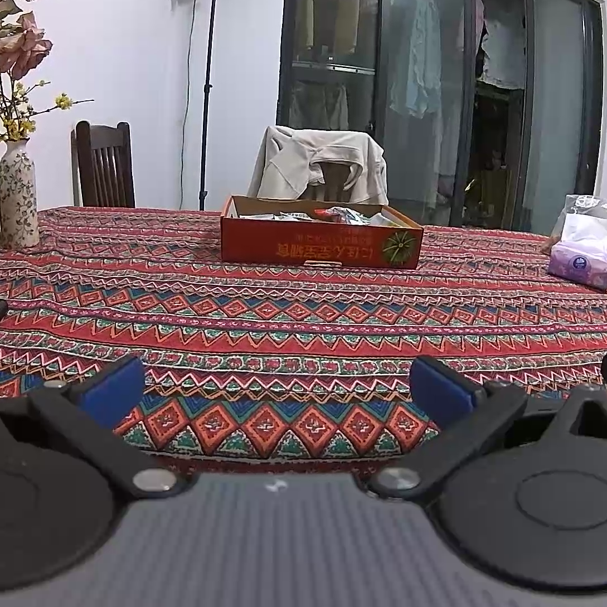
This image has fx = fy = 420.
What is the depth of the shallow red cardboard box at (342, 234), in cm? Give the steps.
True size ≈ 31.9 cm
Edges: (221, 228), (421, 238)
Size in the image = √((421 − 221)² + (238 − 228)²) = 200 px
Distance from the camera = focal length × true size / size in the image = 420 × 31.9 / 200 = 67.0 cm
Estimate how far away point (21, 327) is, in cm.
37.7
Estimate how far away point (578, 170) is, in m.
2.338
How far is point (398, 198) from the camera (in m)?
2.736
